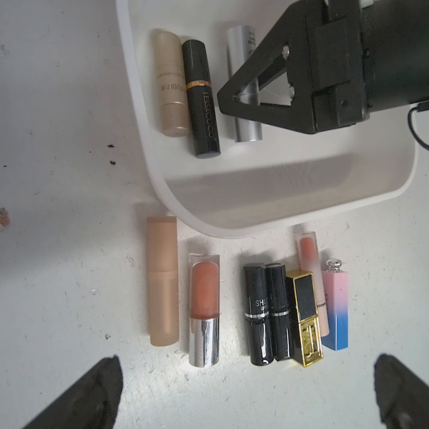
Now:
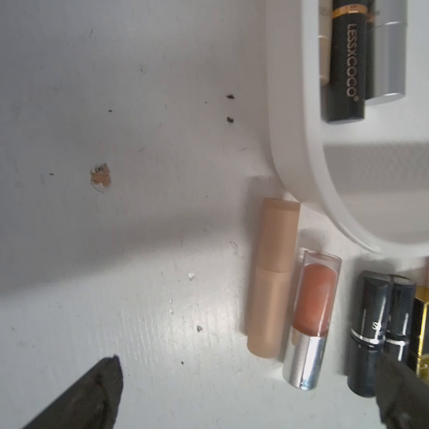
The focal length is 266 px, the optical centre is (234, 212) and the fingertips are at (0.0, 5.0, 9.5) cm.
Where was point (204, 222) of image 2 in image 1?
[100, 244]
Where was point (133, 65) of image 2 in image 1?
[23, 131]
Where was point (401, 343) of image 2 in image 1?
[282, 313]
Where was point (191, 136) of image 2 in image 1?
[80, 178]
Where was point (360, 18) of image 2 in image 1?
[207, 88]
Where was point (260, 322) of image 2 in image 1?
[159, 317]
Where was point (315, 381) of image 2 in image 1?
[215, 356]
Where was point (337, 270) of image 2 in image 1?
[217, 263]
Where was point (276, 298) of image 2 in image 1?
[168, 293]
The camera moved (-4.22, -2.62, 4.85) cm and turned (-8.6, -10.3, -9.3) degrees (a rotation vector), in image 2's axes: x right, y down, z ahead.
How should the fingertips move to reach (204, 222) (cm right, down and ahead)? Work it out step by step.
Same point in image 1: (100, 244)
Lens distortion: small
With the camera's turn undone = (100, 244) rotated by (8.6, 10.3, 9.3) degrees = (156, 186)
Disparity in x = 156 - 204 = -48 px
Pixels from centre = 156 - 234 = -78 px
Depth = (focal length · move right - pixels from centre · move ahead) / disparity = (266 · (-4.22) - (-78) · 4.85) / (-48) = (-1122.52 - (-378.3)) / (-48) = -744.22 / (-48) = 15.5 cm
Right of the camera = (x - centre x) · depth / focal length = (204 - 234) · 15.5 / 266 = -1.7 cm
Down from the camera = (y - centre y) · depth / focal length = (222 - 212) · 15.5 / 266 = 0.6 cm
From the fingertips = (right, down, depth) - fingertips = (-1.7, 0.6, 15.5) - (0.0, 5.0, 9.5) = (-1.7, -4.4, 6.0) cm
Between the fingers? no
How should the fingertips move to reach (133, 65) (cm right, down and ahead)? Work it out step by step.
Same point in image 1: (23, 131)
Lens distortion: small
With the camera's turn undone = (23, 131) rotated by (8.6, 10.3, 9.3) degrees = (99, 69)
Disparity in x = 99 - 133 = -34 px
Pixels from centre = 99 - 234 = -135 px
Depth = (focal length · move right - pixels from centre · move ahead) / disparity = (266 · (-4.22) - (-135) · 4.85) / (-34) = (-1122.52 - (-654.75)) / (-34) = -467.77 / (-34) = 13.8 cm
Right of the camera ≈ -5.2 cm
Down from the camera ≈ -7.3 cm
From the fingertips = (right, down, depth) - fingertips = (-5.2, -7.3, 13.8) - (0.0, 5.0, 9.5) = (-5.2, -12.3, 4.3) cm
Between the fingers? no
